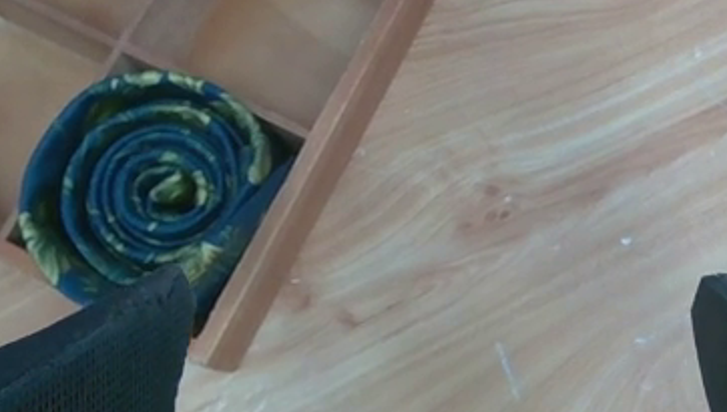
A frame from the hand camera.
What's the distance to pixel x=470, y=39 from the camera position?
37.3 cm.

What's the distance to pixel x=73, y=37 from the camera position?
36.8 cm.

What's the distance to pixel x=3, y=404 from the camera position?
9.1 cm.

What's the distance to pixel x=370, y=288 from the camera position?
35.3 cm.

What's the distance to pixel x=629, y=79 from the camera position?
36.2 cm.

